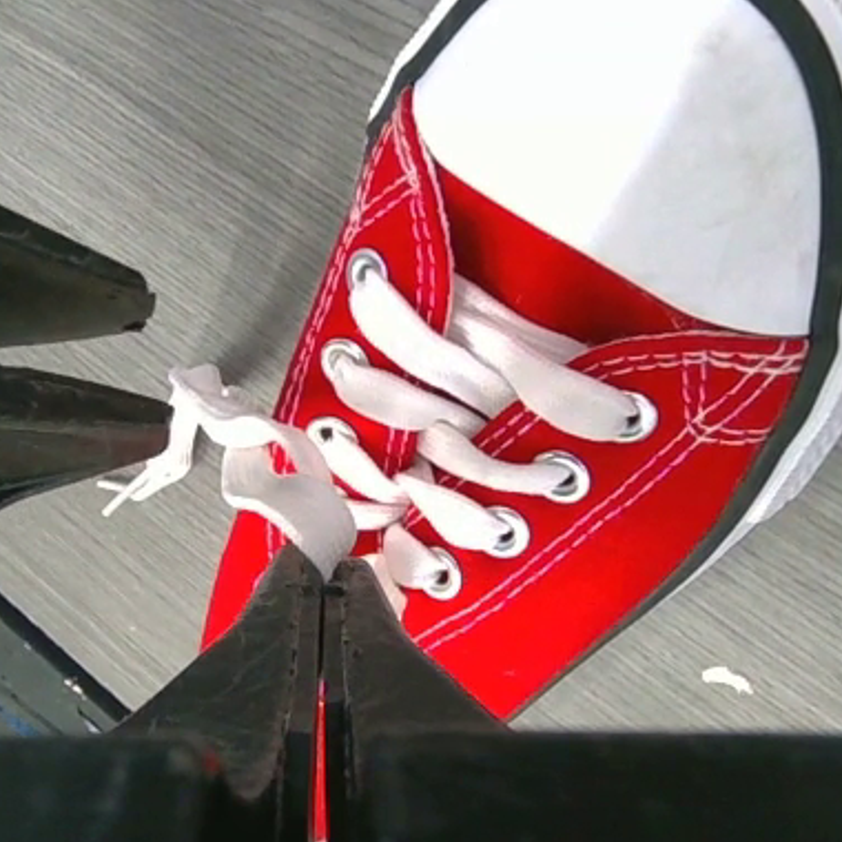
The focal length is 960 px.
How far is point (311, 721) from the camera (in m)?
0.08
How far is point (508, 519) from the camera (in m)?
0.16
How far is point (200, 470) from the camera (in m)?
0.28
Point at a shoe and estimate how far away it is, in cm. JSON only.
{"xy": [630, 253], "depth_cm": 13.2}
